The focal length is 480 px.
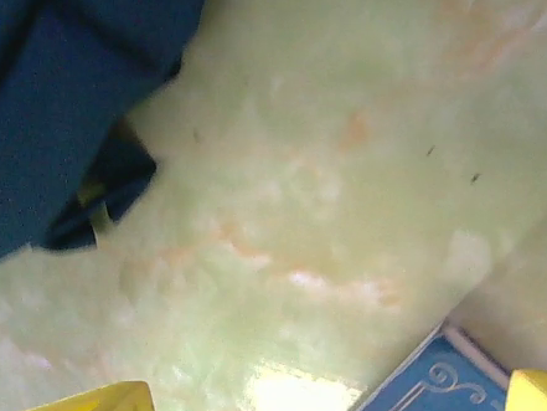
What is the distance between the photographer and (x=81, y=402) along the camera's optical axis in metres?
0.084

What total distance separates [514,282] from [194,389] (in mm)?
135

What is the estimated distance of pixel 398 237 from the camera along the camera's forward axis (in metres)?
0.162

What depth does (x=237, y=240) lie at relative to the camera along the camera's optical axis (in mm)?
191

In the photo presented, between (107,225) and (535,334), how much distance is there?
176 mm

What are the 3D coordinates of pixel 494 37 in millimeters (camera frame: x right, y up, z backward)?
(69, 52, -144)

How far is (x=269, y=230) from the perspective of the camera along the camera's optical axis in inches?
7.26

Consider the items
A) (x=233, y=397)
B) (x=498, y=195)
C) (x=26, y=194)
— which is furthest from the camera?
(x=233, y=397)

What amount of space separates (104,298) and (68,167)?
3.06 inches

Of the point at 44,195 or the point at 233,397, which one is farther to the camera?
the point at 233,397

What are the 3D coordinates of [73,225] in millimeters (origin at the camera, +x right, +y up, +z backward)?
(-81, -8, -205)

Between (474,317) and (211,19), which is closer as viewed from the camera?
(474,317)

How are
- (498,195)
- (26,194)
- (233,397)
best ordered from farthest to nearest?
1. (233,397)
2. (26,194)
3. (498,195)

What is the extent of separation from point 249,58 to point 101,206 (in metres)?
0.085

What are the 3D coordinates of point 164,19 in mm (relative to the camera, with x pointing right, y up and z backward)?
(-36, 62, -164)

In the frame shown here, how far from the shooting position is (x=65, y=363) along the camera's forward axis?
0.238 metres

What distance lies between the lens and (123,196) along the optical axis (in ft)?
0.671

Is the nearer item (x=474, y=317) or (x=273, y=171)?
(x=474, y=317)

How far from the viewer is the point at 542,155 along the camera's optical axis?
0.461 ft

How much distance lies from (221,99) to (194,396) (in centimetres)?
12.3

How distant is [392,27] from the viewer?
0.158m

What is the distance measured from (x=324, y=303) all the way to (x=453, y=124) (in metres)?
0.078

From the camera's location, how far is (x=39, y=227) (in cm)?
18.1
